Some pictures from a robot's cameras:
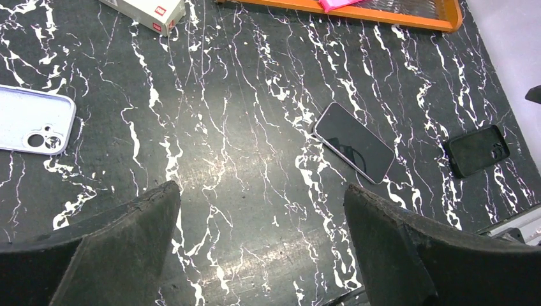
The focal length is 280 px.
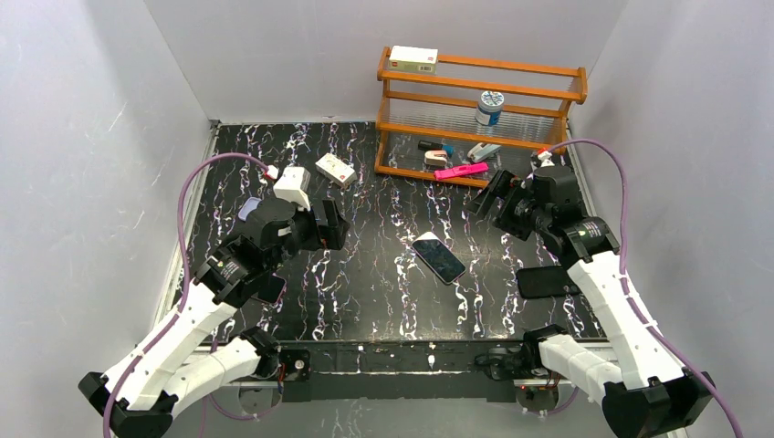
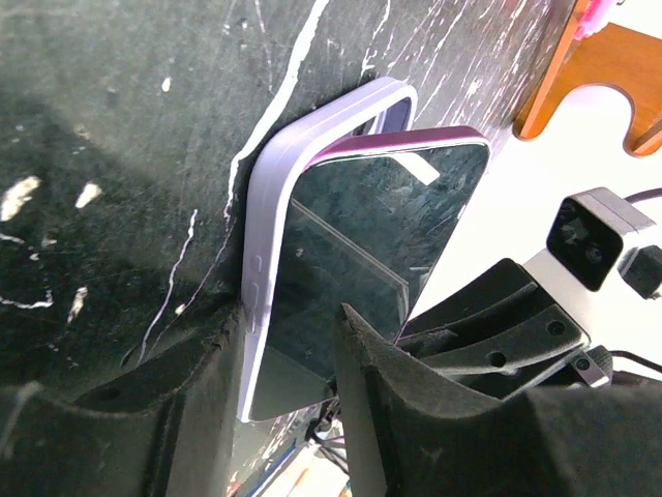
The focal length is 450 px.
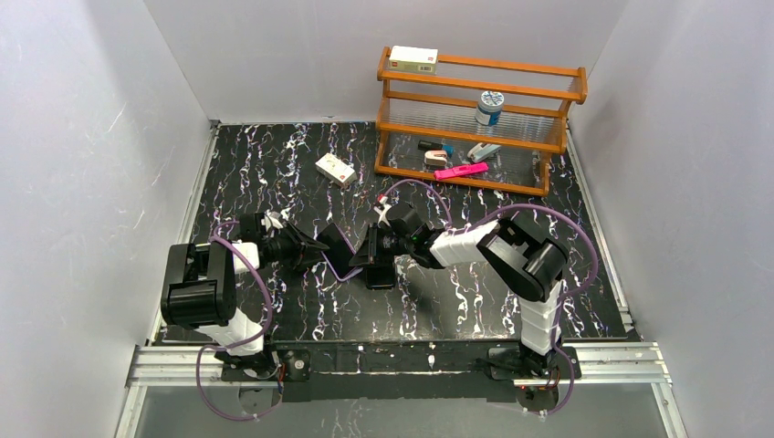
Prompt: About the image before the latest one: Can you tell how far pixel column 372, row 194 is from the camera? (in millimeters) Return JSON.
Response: {"value_mm": 136}

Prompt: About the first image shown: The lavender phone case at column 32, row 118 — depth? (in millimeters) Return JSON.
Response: {"value_mm": 330}

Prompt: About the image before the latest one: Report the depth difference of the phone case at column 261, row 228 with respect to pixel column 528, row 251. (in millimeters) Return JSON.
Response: {"value_mm": -702}

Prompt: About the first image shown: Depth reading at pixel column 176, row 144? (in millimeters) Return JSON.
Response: {"value_mm": 376}

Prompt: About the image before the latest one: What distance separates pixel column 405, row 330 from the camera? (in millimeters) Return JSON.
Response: {"value_mm": 240}

